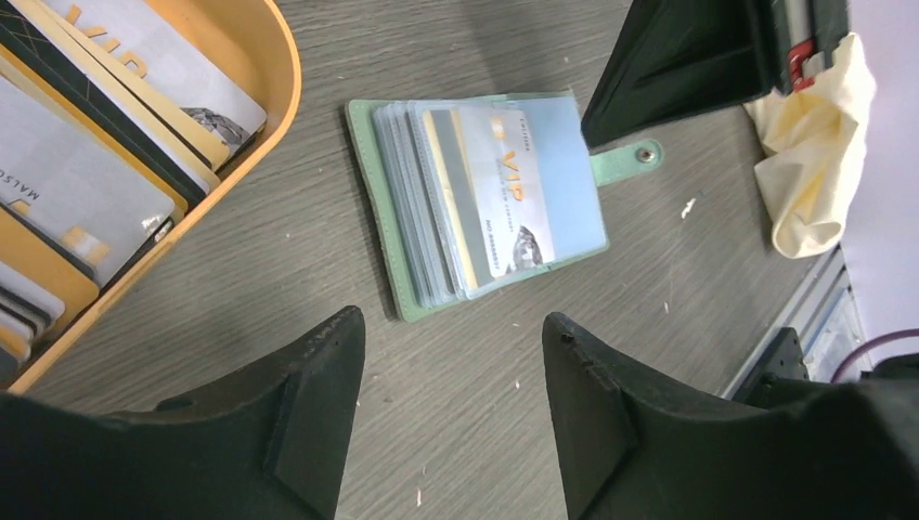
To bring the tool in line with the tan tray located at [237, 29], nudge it left.
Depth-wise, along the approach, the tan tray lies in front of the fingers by 3.6 inches.
